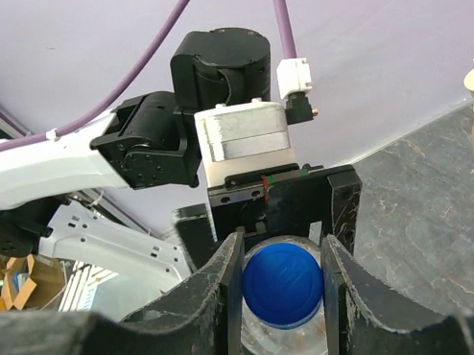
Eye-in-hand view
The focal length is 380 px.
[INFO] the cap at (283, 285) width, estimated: 1.2 inches.
